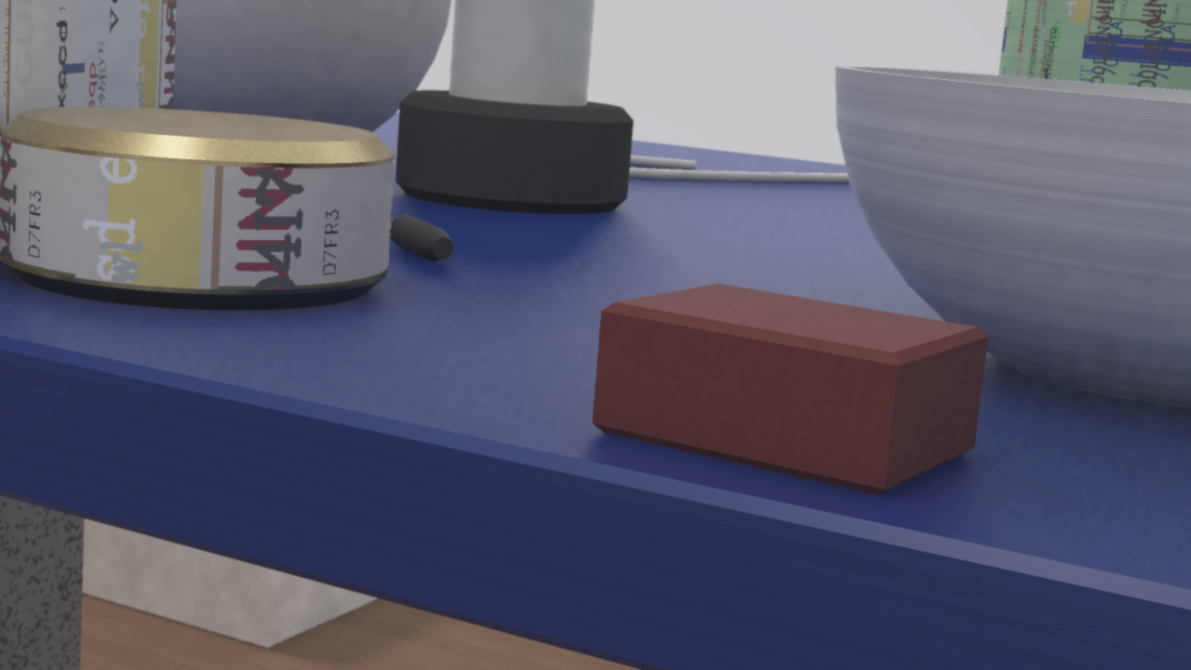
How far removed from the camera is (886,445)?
24.8 centimetres

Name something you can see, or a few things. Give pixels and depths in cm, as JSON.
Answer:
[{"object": "can", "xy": [194, 207], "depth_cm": 34.4}]

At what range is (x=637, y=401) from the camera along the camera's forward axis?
0.270m

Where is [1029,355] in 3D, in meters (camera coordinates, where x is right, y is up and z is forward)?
(0.085, -0.004, 0.337)

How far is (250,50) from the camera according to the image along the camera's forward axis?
0.640m

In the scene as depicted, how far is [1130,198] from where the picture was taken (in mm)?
295

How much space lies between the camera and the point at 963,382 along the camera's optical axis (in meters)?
0.271

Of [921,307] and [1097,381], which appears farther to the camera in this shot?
[921,307]

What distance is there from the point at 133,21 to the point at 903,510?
29.6 cm

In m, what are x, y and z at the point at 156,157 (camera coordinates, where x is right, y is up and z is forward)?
(-0.087, 0.035, 0.342)

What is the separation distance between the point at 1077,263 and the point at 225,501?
15.4 centimetres

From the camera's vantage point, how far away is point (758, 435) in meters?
0.259

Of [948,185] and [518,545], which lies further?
[948,185]

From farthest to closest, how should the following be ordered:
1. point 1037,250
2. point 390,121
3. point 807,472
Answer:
1. point 390,121
2. point 1037,250
3. point 807,472

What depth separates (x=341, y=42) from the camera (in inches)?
25.63

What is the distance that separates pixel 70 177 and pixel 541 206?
0.780 ft

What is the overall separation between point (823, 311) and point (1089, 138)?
0.191 feet

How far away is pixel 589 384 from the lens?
1.020ft
